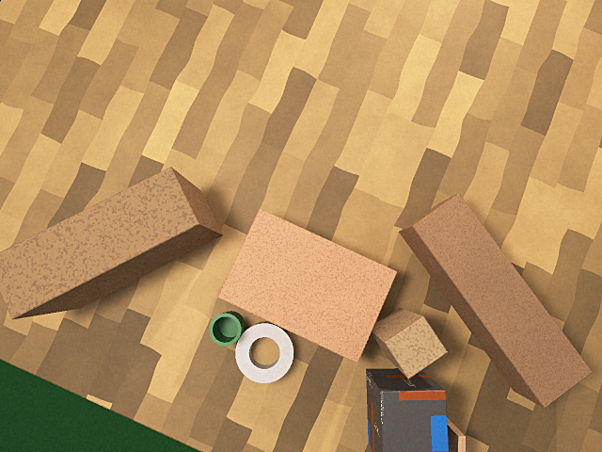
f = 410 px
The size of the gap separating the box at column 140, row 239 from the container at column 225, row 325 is 3 in.
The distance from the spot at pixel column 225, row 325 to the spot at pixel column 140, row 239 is 6 in.
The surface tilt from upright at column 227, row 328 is 90 degrees.
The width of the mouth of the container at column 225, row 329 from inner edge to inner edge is 1 in.
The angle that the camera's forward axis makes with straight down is 6 degrees.
